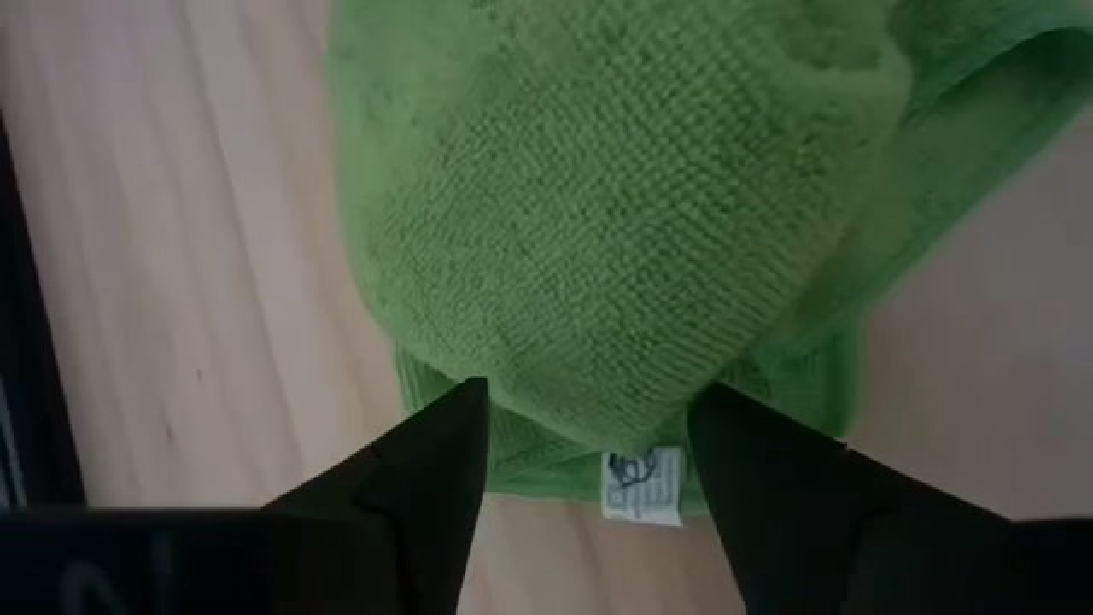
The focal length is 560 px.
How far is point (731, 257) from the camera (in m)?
0.09
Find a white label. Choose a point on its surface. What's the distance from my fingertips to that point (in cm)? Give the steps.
Where the fingertips would meet: at (602, 409), depth ~ 11.0 cm
White label: at (644, 484), depth ~ 12.1 cm
Ahead = object depth - fingertip depth = 12.1 - 11.0 = 1.1 cm
Right of the fingertips ~ 1.0 cm
Down from the fingertips ~ 1.9 cm
Total distance = sqrt(ahead**2 + right**2 + down**2) = sqrt(1.1**2 + 1.0**2 + 1.9**2) = 2.4 cm
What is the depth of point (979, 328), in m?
0.11
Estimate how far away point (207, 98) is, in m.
0.20
